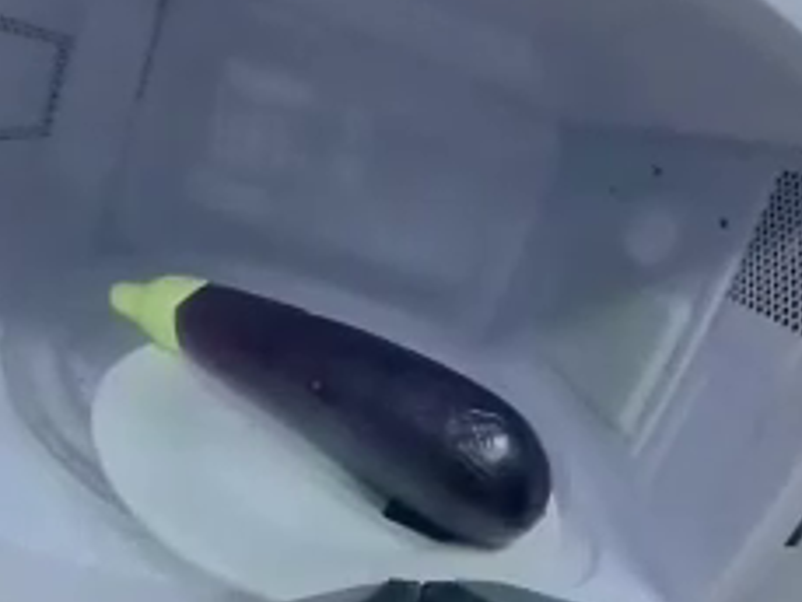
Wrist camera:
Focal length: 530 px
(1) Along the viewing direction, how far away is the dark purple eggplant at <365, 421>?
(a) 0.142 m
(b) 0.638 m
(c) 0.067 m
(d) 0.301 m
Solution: a
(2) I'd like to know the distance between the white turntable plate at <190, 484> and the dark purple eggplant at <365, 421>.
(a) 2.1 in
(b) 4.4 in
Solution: a
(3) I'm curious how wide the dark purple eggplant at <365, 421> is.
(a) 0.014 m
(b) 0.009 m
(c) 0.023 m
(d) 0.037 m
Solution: d
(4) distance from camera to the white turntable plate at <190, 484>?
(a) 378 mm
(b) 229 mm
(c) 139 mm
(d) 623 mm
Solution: c
